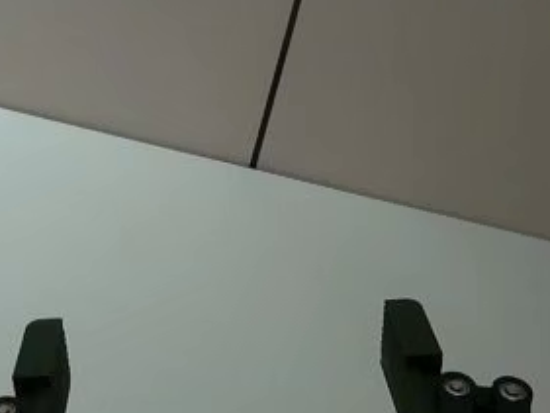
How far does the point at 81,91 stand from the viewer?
500 mm

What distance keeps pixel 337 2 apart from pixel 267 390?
219mm

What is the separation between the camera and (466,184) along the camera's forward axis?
52.3cm

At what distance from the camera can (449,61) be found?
1.530 feet

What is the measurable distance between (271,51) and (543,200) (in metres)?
0.206

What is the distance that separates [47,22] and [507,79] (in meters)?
0.286

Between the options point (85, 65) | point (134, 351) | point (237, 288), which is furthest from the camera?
point (85, 65)

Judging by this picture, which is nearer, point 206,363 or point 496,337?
point 206,363

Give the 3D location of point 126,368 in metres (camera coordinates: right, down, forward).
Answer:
(-0.073, 0.079, 0.385)

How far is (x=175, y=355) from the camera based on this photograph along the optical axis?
39.8 centimetres

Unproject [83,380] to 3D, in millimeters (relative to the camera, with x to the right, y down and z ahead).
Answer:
(-92, 82, 373)

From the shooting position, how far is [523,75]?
0.469 m

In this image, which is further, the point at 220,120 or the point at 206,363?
the point at 220,120

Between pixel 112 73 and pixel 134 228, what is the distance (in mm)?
107

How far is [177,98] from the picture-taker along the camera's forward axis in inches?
19.63

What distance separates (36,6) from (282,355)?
25.7 centimetres

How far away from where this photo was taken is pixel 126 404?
37.1 centimetres

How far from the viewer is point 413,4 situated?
444 millimetres

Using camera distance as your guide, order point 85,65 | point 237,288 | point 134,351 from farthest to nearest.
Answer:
point 85,65
point 237,288
point 134,351

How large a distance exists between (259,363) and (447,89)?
0.664ft

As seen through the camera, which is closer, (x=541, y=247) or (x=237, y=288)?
(x=237, y=288)

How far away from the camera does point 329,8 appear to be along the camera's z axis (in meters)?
0.450

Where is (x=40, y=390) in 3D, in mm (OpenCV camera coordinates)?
(-47, 36, 156)
